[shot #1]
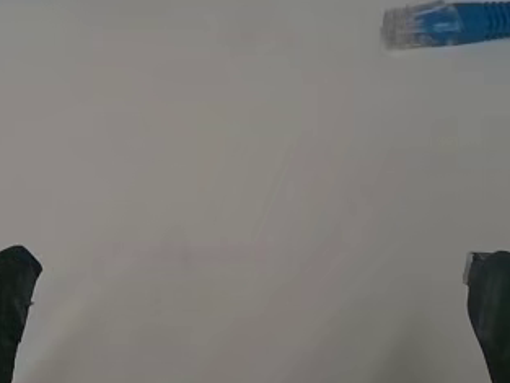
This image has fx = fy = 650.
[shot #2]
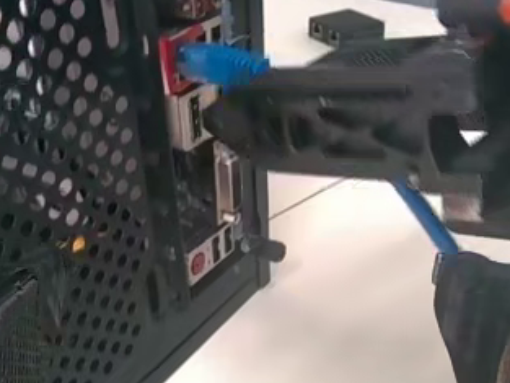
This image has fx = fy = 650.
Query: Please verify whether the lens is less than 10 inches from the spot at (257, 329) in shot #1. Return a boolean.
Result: true
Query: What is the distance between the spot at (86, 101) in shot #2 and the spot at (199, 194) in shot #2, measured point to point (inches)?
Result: Around 2.9 inches.
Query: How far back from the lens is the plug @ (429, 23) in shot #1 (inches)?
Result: Depth: 8.2 inches.
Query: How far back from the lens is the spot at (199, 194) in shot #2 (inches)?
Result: I'd say 9.8 inches.
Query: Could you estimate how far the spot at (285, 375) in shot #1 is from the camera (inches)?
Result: The spot at (285, 375) in shot #1 sits about 5.5 inches away.
